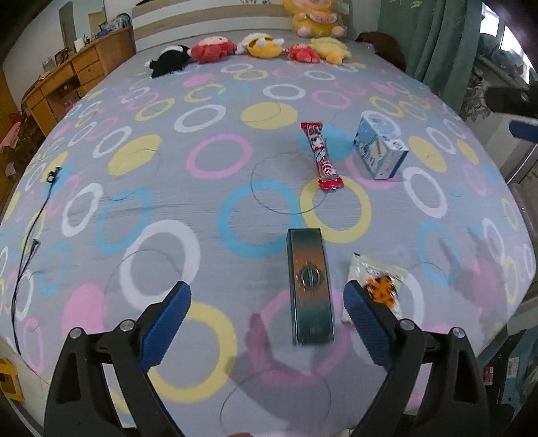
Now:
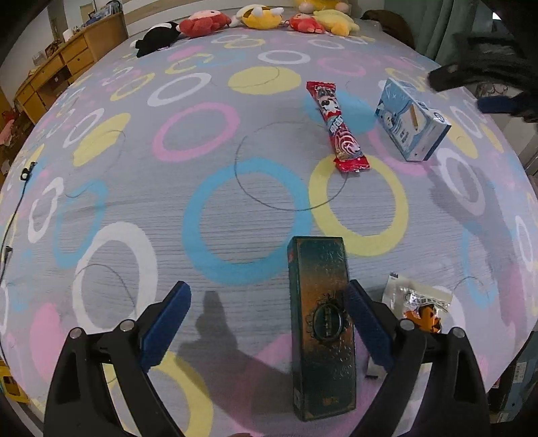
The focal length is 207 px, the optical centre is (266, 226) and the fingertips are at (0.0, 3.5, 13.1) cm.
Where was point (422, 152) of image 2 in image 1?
[387, 172]
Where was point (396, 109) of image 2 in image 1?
[367, 141]
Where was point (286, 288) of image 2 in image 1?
[286, 260]
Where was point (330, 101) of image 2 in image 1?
[317, 138]
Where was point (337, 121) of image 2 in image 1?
[321, 154]
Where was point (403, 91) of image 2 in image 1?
[371, 127]
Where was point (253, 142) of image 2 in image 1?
[262, 168]
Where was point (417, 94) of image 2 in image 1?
[383, 128]
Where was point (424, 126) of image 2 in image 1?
[385, 154]
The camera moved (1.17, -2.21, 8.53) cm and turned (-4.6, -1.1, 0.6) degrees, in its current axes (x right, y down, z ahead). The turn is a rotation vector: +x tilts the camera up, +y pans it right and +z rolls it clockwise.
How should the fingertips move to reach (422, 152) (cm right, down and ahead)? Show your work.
Same point in image 1: (387, 172)
Lens distortion: too large to triangulate
Depth by eye ≈ 17.1 cm
Right of the camera ≈ 17.4 cm
Down from the camera ≈ -8.3 cm
From the fingertips = (right, down, depth) - fingertips = (17.4, -8.3, 17.1) - (0.0, 3.5, 13.1) = (17.4, -11.8, 4.0) cm
Is that point where the fingertips would close? no
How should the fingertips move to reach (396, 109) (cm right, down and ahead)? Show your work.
Same point in image 1: (367, 141)
Lens distortion: too large to triangulate
Depth by eye ≈ 17.0 cm
Right of the camera ≈ 14.6 cm
Down from the camera ≈ -13.1 cm
From the fingertips = (right, down, depth) - fingertips = (14.6, -13.1, 17.0) - (0.0, 3.5, 13.1) = (14.6, -16.6, 3.9) cm
Is that point where the fingertips would close? no
